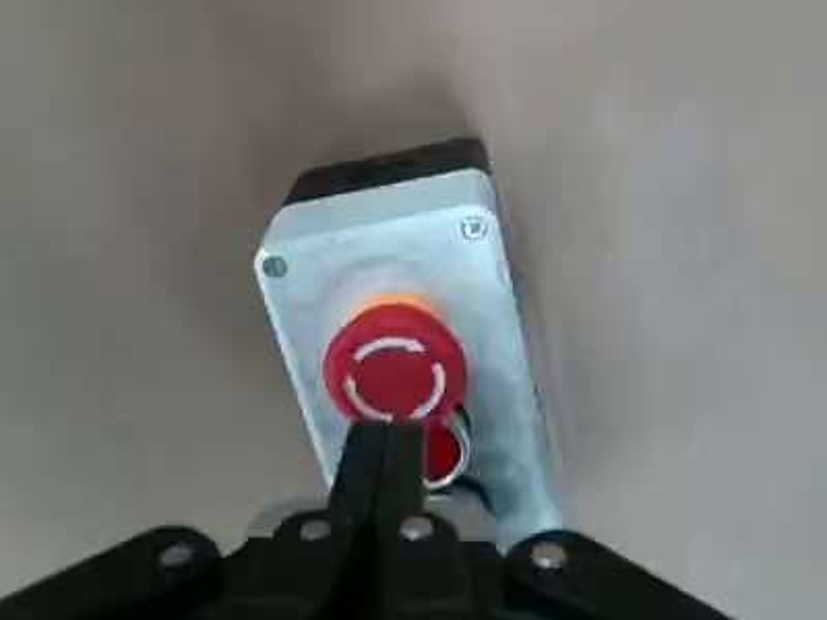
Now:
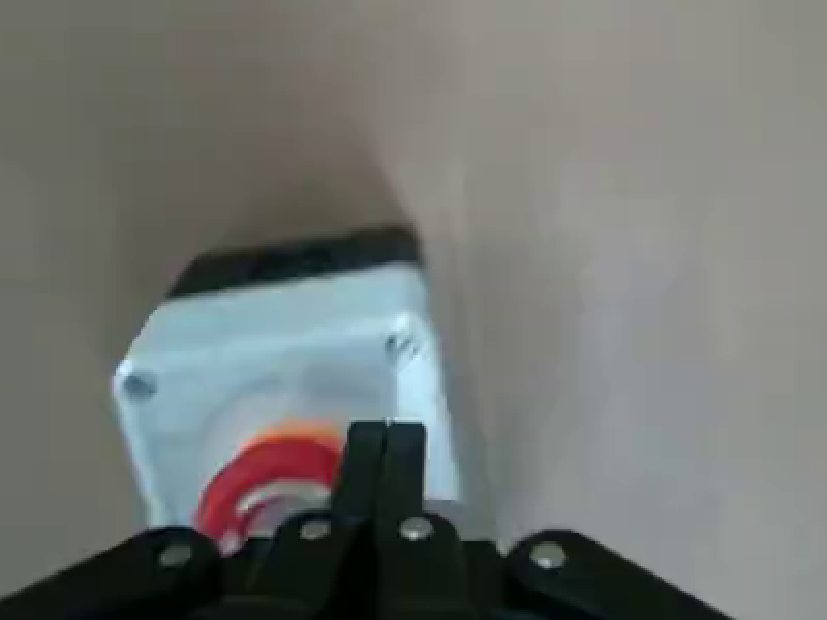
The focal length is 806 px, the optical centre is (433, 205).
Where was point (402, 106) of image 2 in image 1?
[466, 34]
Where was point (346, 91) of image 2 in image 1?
[418, 25]
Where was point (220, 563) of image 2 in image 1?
on the gripper
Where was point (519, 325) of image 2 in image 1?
[577, 217]
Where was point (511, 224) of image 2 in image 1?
[565, 130]
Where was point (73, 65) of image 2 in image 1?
[194, 17]
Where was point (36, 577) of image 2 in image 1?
[191, 437]
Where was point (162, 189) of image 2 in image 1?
[271, 116]
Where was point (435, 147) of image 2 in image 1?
[496, 68]
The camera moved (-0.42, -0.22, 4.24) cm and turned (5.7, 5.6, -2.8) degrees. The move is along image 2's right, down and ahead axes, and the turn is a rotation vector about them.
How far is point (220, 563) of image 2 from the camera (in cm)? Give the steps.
Match in image 1: it moves with the camera, so can't triangulate
Depth by eye ~ 10.9 cm
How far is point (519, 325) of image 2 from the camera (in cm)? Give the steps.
Match in image 1: (577, 217)
Lens distortion: small
With the camera's turn undone = (577, 217) rotated by (-5.7, -5.6, 2.8) degrees = (495, 302)
Shift in x = 495 - 519 = -24 px
Pixels from centre = 495 - 433 = 62 px
Depth = (focal length * move right - pixels from centre * move ahead) / shift = (806 * (-0.42) - 62 * 4.24) / (-24) = (-338.52 - 262.88) / (-24) = -601.4 / (-24) = 25.1 cm
